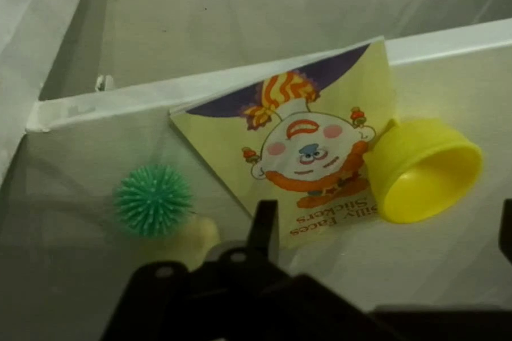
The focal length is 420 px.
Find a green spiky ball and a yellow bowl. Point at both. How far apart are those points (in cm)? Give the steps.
Green spiky ball: at (154, 192), depth ≈ 20.6 cm
Yellow bowl: at (444, 159), depth ≈ 21.2 cm
Difference in the image plane ≈ 14.6 cm
Depth difference = 21.2 - 20.6 = 0.6 cm
Total distance = √(difference in the image plane² + depth difference²) = √(14.6² + 0.6²) = 14.6 cm
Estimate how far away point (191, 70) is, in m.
0.516
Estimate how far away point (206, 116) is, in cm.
19.3
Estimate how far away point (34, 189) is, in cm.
21.6
